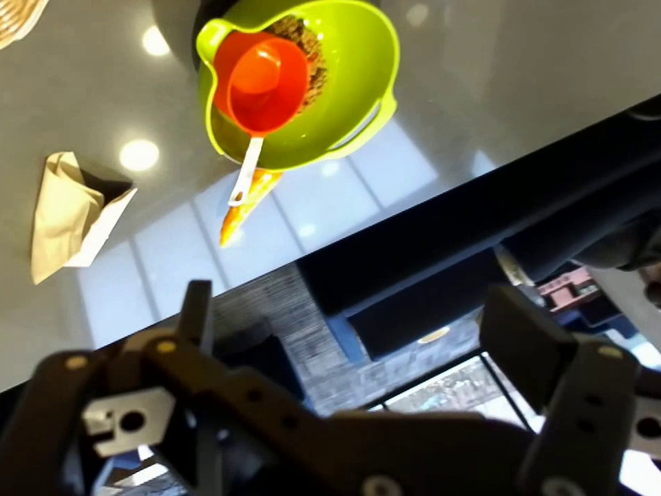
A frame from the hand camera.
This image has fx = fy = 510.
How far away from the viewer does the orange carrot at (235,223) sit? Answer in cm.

65.9cm

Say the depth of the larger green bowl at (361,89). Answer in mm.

509mm

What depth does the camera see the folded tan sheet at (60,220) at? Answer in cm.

56.3cm

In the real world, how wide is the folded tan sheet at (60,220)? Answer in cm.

9.0cm

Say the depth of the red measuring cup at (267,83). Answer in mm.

491mm

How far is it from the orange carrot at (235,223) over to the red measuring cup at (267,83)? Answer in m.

0.215m

